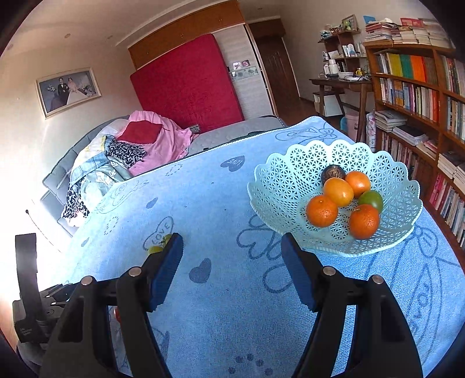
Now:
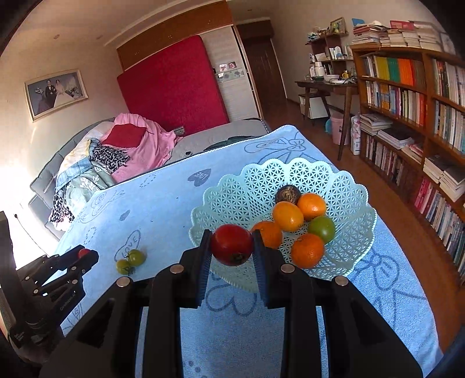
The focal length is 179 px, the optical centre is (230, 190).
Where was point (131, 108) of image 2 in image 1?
[145, 106]
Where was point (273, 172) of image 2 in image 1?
[316, 153]
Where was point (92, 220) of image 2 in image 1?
[113, 210]
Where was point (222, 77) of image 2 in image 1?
[236, 76]
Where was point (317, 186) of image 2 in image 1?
[358, 166]
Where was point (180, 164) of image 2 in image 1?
[208, 153]
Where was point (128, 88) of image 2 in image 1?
[141, 86]
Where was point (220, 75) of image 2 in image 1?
[234, 73]
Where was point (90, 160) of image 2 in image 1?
[106, 155]
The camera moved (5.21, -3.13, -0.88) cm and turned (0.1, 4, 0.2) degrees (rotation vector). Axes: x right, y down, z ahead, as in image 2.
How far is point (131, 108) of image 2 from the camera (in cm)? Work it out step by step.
Same point in image 1: (145, 106)
Lens distortion: too large to triangulate
Estimated depth ~ 281.6 cm
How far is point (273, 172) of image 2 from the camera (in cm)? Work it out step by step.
Same point in image 1: (316, 153)
Lens distortion: too large to triangulate
Estimated depth ~ 28.1 cm
